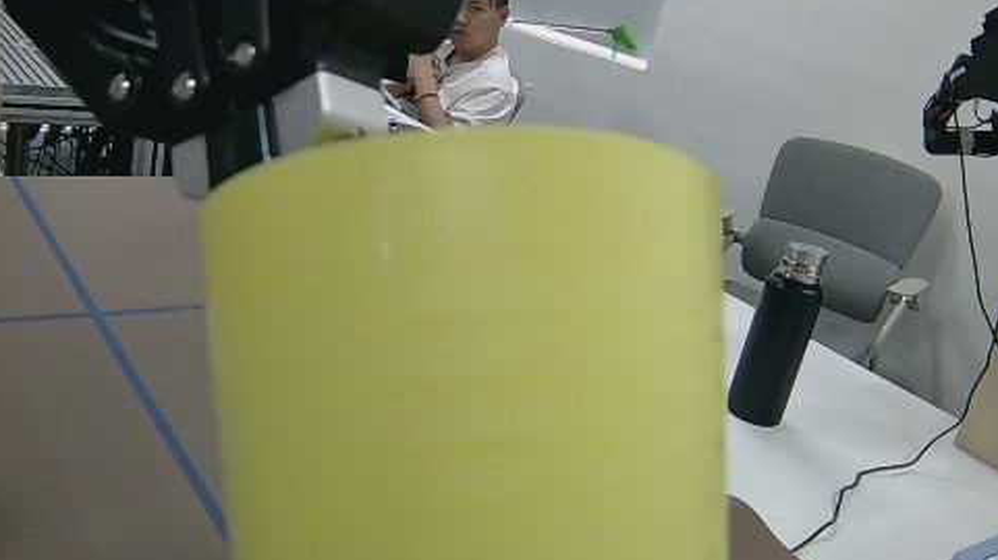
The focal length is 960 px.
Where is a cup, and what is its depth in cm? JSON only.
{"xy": [476, 430], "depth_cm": 12.6}
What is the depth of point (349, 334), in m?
0.130
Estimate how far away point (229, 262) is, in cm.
14.4
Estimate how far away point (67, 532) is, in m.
0.612
